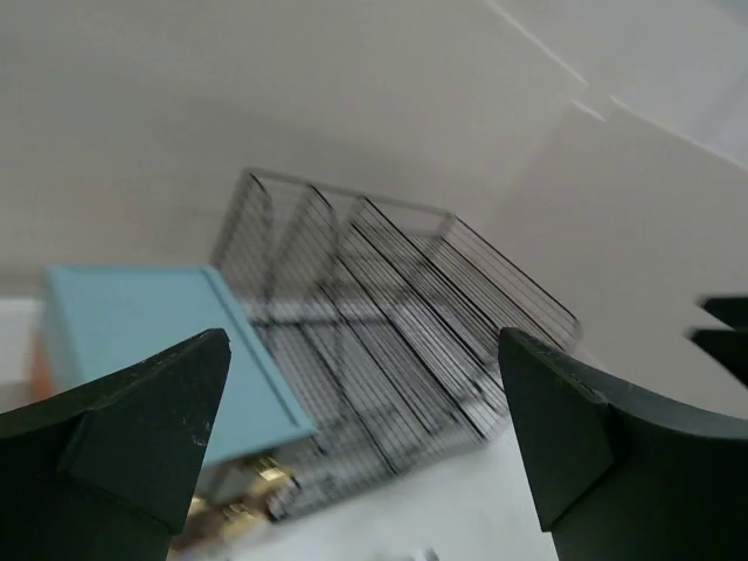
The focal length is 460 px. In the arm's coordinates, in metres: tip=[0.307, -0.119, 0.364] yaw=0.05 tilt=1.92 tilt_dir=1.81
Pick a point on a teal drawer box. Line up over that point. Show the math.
Teal drawer box: pixel (110, 316)
Going straight down, the gripper lands: below the picture
Offset right in the picture ≈ -0.141 m
Offset up in the picture ≈ 0.205 m
Picture right, in the arm's axes = (cos(yaw), sin(yaw)) = (cos(0.05), sin(0.05)) = (0.999, 0.050)
Picture up, in the arm's axes = (-sin(yaw), cos(yaw)) = (-0.050, 0.999)
Move = offset right * picture right + offset up * picture up = -0.141 * (0.999, 0.050) + 0.205 * (-0.050, 0.999) = (-0.151, 0.198) m
Target = tip + move = (0.307, -0.119) + (-0.151, 0.198) = (0.156, 0.079) m
Distance to move = sqrt((-0.151)^2 + 0.198^2) = 0.249 m
Lined up before the move (within 0.02 m)? 0.249 >= 0.02, so no
